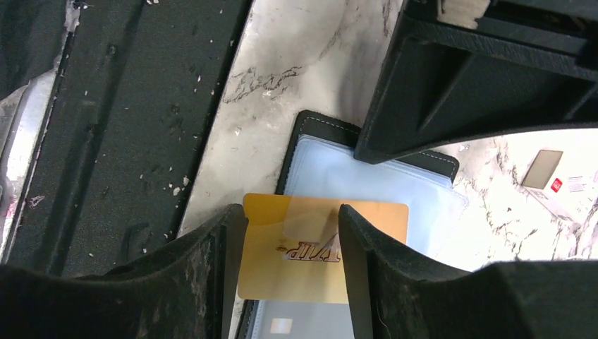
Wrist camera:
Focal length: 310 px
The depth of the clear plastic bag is 15.8 centimetres.
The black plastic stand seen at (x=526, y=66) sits 9.7 centimetres from the camera.
